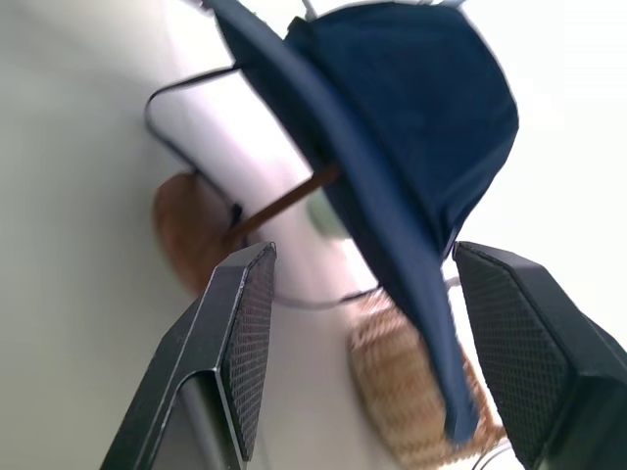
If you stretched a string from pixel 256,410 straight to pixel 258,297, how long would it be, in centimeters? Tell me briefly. The distance from pixel 256,410 to pixel 258,297 is 2.3 centimeters.
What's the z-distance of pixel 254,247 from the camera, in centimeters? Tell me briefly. The camera sees pixel 254,247 at a depth of 9.6 centimeters.
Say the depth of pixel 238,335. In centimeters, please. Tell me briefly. Pixel 238,335 lies at roughly 6.7 centimeters from the camera.
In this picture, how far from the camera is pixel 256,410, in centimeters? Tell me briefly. The z-distance from the camera to pixel 256,410 is 7.9 centimeters.
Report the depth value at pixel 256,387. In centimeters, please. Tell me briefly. From the lens, pixel 256,387 is about 7.8 centimeters away.
